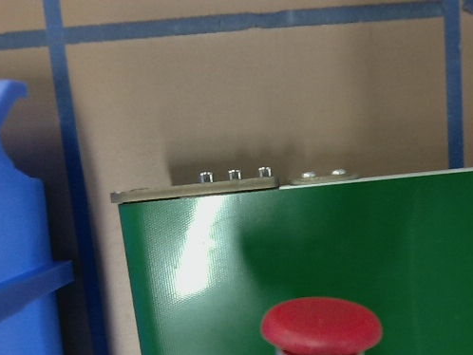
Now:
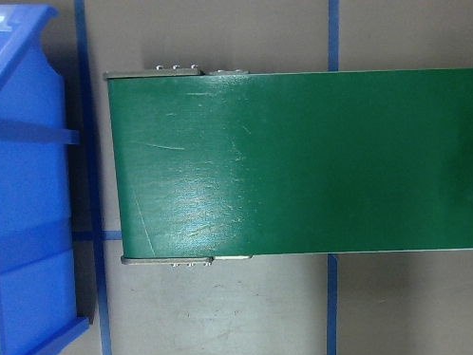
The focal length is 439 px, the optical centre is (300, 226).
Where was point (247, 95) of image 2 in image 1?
[359, 213]
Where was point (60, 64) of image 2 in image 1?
[35, 160]
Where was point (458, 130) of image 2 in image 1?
out of view
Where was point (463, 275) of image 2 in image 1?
out of view
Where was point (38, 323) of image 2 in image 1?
out of view
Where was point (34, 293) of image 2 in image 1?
out of view
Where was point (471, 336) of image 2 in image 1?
out of view
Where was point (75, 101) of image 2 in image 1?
[63, 214]
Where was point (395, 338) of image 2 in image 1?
out of view
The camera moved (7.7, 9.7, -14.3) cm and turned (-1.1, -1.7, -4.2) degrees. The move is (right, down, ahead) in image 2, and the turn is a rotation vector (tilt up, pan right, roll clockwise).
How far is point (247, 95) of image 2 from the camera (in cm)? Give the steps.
In image 1: (359, 213)
Lens distortion: small
Corrected for the turn = (359, 213) rotated by (1.1, 1.7, 4.2) degrees = (373, 209)
Disparity in x = 373 - 247 = 126 px
Pixels from centre = 373 - 300 = 73 px
Depth = (focal length * move right - pixels from centre * move ahead) / disparity = (439 * 7.7 - 73 * (-14.3)) / 126 = (3380.3 - (-1043.9)) / 126 = 4424.2 / 126 = 35.1 cm
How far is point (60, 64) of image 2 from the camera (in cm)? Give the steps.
In image 1: (35, 160)
Lens distortion: small
Corrected for the turn = (35, 160) rotated by (1.1, 1.7, 4.2) degrees = (57, 134)
Disparity in y = 134 - 64 = 70 px
Pixels from centre = 134 - 226 = -92 px
Depth = (focal length * move down - pixels from centre * move ahead) / disparity = (439 * 9.7 - (-92) * (-14.3)) / 70 = (4258.3 - 1315.6) / 70 = 2942.7 / 70 = 42.0 cm
